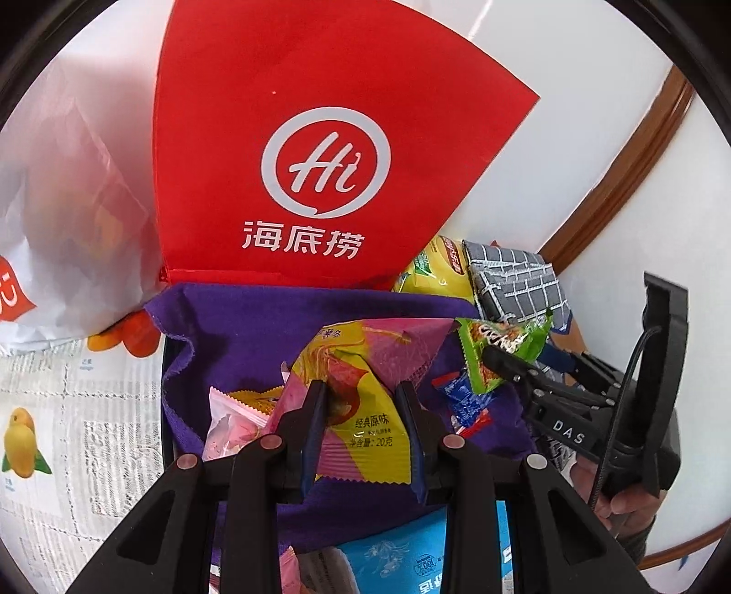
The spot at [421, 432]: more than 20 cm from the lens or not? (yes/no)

no

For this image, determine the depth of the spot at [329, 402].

around 11.0 cm

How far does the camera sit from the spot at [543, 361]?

around 21.0 cm

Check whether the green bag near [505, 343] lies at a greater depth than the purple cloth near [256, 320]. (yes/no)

no

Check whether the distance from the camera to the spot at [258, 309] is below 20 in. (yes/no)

yes

